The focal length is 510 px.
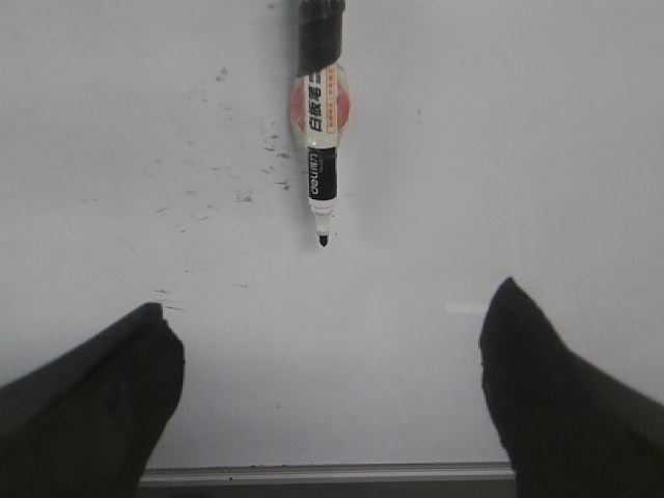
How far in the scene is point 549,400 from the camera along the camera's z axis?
0.278 feet

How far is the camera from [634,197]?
295mm

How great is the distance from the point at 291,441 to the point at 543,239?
0.226 meters

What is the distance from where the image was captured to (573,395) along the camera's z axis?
79 millimetres

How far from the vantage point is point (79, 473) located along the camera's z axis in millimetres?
77

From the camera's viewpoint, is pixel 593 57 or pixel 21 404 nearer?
pixel 21 404

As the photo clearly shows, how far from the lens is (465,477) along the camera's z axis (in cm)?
38.0

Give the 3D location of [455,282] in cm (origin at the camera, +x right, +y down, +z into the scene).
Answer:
(7.6, 3.5, 31.6)

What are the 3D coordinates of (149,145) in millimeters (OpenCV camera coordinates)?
(-97, -42, 270)

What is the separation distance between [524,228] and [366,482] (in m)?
0.224

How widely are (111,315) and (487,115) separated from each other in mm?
250

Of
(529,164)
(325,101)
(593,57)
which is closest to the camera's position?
(325,101)

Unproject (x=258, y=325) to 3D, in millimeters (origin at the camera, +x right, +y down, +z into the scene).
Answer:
(-47, 63, 324)

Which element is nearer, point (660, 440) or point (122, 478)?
point (660, 440)

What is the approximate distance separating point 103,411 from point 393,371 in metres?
0.283

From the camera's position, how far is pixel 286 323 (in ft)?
1.063

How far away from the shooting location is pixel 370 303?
0.320m

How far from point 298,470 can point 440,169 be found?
0.251 meters

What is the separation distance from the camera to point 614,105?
0.271 metres

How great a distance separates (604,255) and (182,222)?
0.253 metres

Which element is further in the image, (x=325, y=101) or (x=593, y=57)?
(x=593, y=57)

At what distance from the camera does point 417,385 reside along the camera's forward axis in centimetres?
35.1

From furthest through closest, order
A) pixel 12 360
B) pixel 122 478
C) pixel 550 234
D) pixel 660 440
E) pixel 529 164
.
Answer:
pixel 12 360 > pixel 550 234 > pixel 529 164 > pixel 122 478 > pixel 660 440
